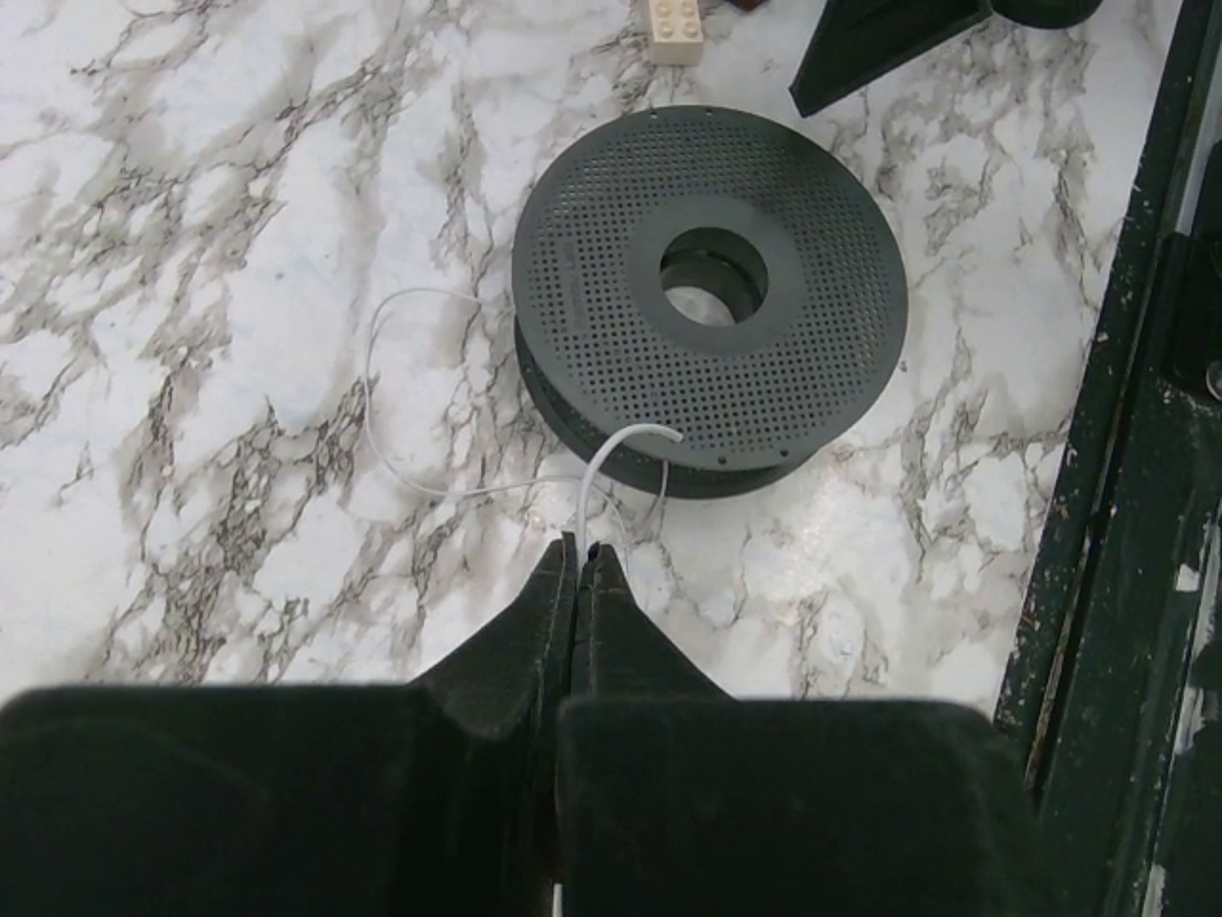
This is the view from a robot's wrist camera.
Prompt: what depth is the perforated flange at
Response: 0.379 meters

Prompt: Looking at this photo, what's the depth of the small white brick?
Response: 0.463 meters

Prompt: Planning a pinch grasp on the perforated flange: how wide is it?
Response: 0.194 meters

